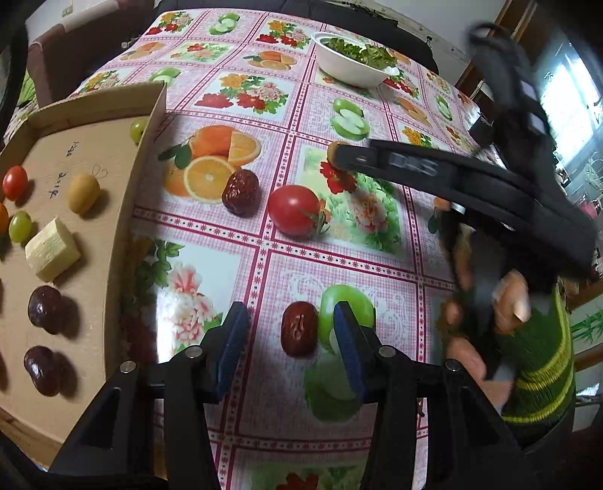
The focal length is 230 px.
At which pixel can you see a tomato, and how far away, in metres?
(293, 210), 0.133 metres

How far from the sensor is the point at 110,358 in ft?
0.23

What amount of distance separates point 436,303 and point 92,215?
270 mm

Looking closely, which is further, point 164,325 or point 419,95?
point 419,95

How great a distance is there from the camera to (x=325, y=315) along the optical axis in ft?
0.45

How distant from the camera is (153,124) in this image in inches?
5.60

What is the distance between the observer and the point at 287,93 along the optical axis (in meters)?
0.23

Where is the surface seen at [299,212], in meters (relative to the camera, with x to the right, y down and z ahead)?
(0.006, -0.020, 0.134)

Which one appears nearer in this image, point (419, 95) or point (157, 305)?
point (157, 305)

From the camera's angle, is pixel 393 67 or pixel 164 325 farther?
pixel 393 67

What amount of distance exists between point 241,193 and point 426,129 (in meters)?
0.32

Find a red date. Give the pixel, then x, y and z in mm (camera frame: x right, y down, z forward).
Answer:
(298, 328), at (4, 42, 115)

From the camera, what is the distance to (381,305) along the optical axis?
147mm

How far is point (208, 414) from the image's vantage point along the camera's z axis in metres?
0.10

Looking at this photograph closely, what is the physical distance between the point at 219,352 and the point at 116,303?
0.06m

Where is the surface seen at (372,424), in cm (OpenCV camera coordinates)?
(5.2, 11.1, 10.8)

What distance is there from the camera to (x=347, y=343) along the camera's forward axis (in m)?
0.09

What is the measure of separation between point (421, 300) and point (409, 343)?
0.119ft

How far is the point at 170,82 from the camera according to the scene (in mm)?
207
